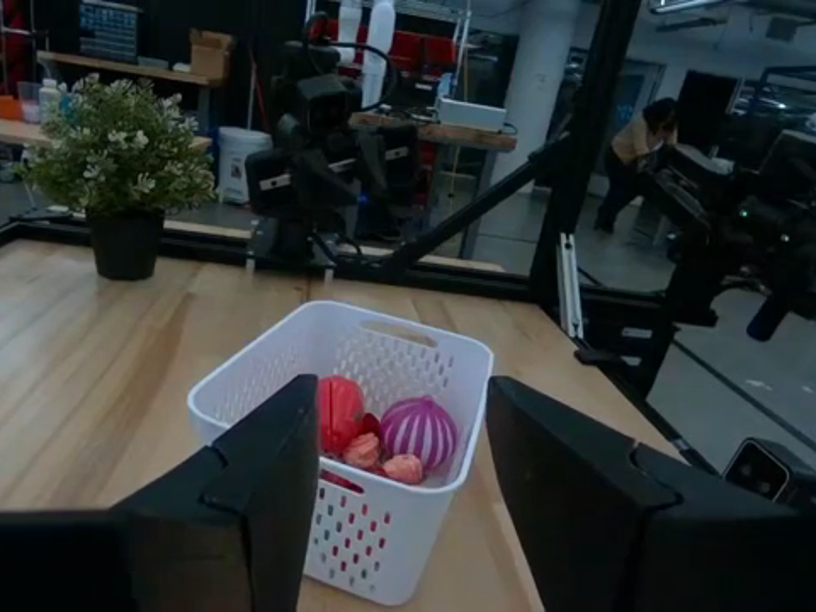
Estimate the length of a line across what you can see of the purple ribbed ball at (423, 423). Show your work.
True span ≈ 4.5 cm
Edge pixels: (408, 455), (435, 400)
Span in the image = √((435 - 408)² + (455 - 400)²) = 61 px
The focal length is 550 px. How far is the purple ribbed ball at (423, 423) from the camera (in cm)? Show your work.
Depth = focal length × true span / span in the image = 550 × 4.5 / 61 = 40.6 cm
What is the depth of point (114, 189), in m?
0.576
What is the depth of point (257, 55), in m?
3.578
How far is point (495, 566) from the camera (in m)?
0.347
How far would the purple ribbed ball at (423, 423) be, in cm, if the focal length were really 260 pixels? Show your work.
Depth = focal length × true span / span in the image = 260 × 4.5 / 61 = 19.2 cm
